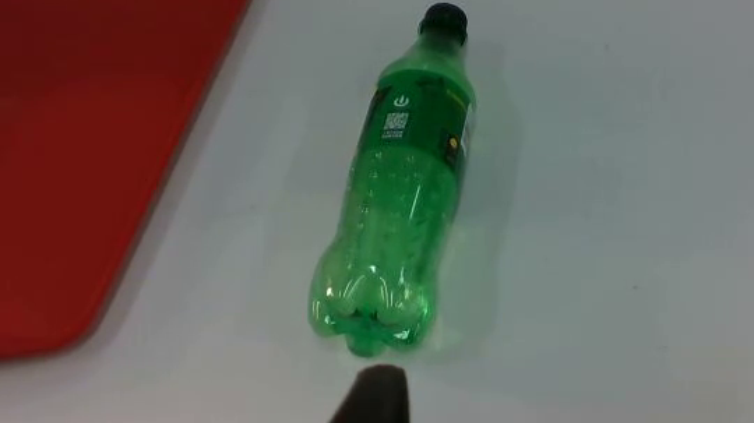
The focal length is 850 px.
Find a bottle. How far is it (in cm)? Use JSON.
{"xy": [373, 296], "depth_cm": 40.9}
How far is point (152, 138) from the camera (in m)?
0.54
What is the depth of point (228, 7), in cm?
61.9
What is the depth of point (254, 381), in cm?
42.9
